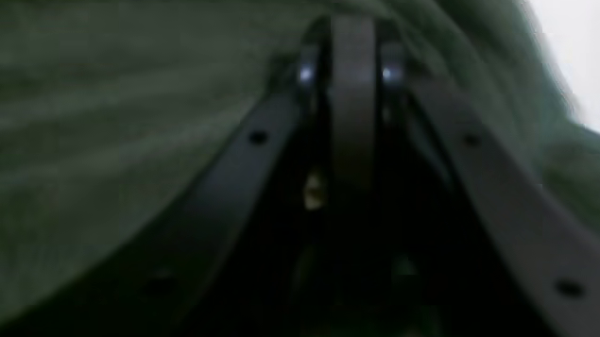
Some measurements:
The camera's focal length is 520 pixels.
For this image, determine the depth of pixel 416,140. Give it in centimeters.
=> 8.7 cm.
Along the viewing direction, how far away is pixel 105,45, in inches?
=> 4.8 in.
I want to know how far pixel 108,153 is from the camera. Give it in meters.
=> 0.124 m.
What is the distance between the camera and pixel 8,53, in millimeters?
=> 121 mm.
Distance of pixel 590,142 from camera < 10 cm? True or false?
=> False.
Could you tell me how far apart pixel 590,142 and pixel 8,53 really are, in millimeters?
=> 139 mm.
